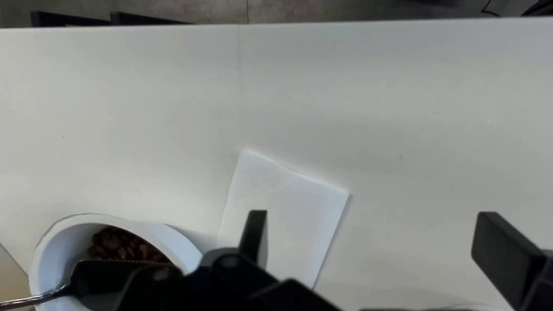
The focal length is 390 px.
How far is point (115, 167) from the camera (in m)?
0.31
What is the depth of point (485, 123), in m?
0.22
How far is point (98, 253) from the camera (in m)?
0.30
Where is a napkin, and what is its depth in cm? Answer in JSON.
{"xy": [301, 201], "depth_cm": 26.9}
